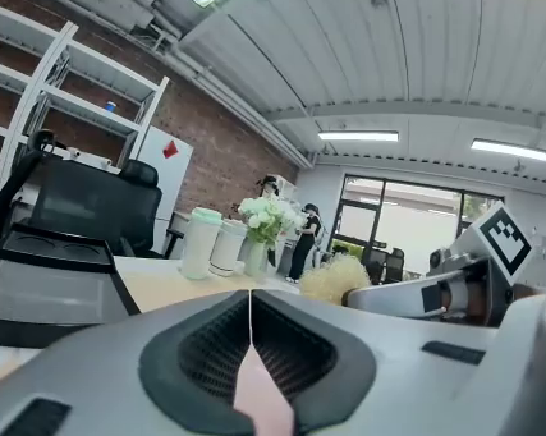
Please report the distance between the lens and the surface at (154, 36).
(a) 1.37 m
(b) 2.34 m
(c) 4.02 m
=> (a)
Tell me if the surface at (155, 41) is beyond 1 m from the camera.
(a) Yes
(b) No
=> (a)
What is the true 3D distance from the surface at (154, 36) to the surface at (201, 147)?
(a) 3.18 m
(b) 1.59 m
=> (b)
